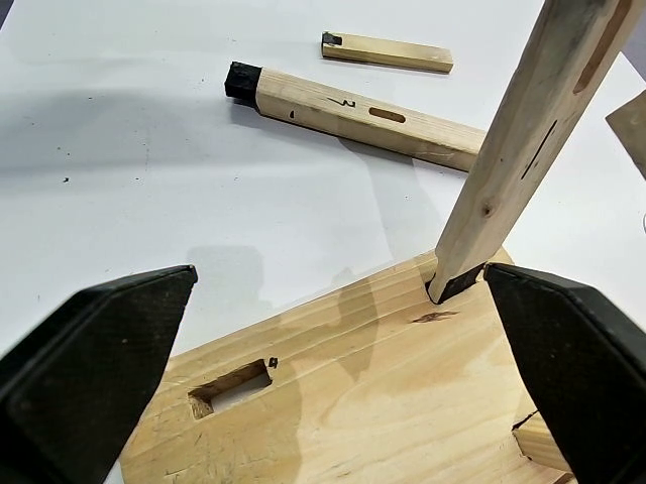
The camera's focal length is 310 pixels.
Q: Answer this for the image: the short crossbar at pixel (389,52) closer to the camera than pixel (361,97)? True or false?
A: false
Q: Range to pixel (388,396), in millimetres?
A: 157 millimetres
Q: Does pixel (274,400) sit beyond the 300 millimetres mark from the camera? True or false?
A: false
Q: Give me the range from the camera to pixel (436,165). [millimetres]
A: 263 millimetres
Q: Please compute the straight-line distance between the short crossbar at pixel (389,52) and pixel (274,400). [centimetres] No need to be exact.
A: 32 centimetres
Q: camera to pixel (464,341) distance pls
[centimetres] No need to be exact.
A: 18 centimetres
